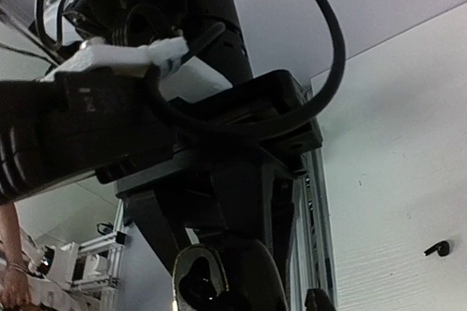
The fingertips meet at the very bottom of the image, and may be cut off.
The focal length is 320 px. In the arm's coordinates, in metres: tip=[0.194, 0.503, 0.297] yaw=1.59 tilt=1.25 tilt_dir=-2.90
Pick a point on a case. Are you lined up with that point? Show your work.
Case: at (195, 288)
Where the gripper would land if lowered straight down: (273, 305)
Gap right in the image ≈ -0.027 m
Gap up in the image ≈ 0.008 m
Image right, in the arm's axes = (cos(yaw), sin(yaw)) = (cos(1.59), sin(1.59)) = (-0.019, 1.000)
Image up, in the arm's axes = (-sin(yaw), cos(yaw)) = (-1.000, -0.019)
Move = gap right × image right + gap up × image up = -0.027 × (-0.019, 1.000) + 0.008 × (-1.000, -0.019) = (-0.007, -0.027) m
Target = tip + move = (0.194, 0.503) + (-0.007, -0.027) = (0.187, 0.476) m
Distance to move = √((-0.007)² + (-0.027)²) = 0.028 m
Lined up (within 0.02 m)? 0.028 ≥ 0.02, so no
